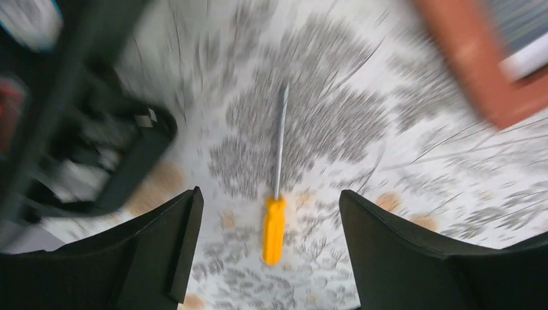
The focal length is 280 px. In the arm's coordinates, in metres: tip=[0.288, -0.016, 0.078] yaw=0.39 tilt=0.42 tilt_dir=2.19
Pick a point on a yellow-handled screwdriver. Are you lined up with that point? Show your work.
Yellow-handled screwdriver: pixel (274, 230)
Where the gripper would land: (282, 141)
Offset right in the image ≈ -0.005 m
Offset up in the image ≈ -0.078 m
Image right, in the arm's axes = (cos(yaw), sin(yaw)) = (cos(0.39), sin(0.39)) = (0.925, 0.380)
Image up, in the arm's axes = (-sin(yaw), cos(yaw)) = (-0.380, 0.925)
Move = offset right · image right + offset up · image up = -0.005 · (0.925, 0.380) + (-0.078) · (-0.380, 0.925) = (0.025, -0.074) m
Target = tip + move = (0.288, -0.016) + (0.025, -0.074) = (0.313, -0.090) m
Distance to move = √(0.025² + (-0.074)²) = 0.078 m
Lined up (within 0.02 m)? 0.078 ≥ 0.02, so no
